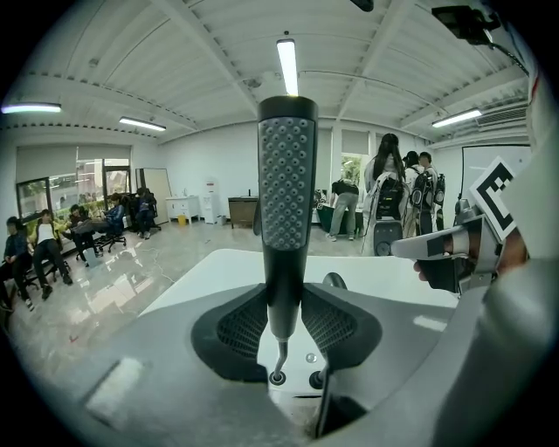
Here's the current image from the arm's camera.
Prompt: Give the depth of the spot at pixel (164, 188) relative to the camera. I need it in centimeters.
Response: about 319.9 centimeters

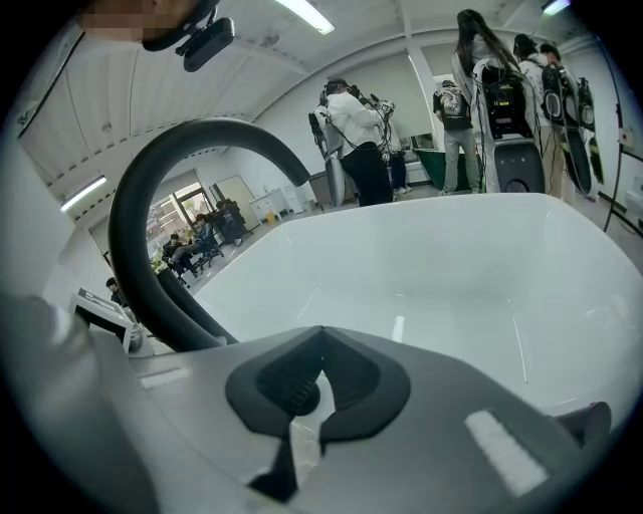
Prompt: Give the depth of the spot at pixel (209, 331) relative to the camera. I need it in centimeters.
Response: about 16.1 centimeters

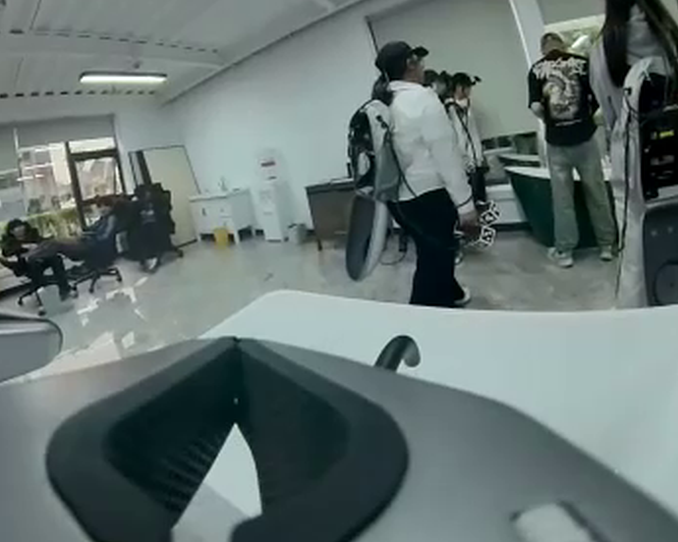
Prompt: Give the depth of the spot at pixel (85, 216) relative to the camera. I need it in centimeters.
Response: about 325.9 centimeters

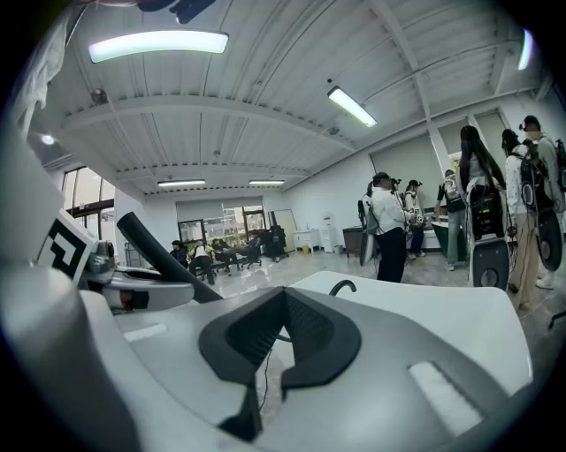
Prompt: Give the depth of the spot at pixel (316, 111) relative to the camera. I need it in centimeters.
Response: about 176.4 centimeters

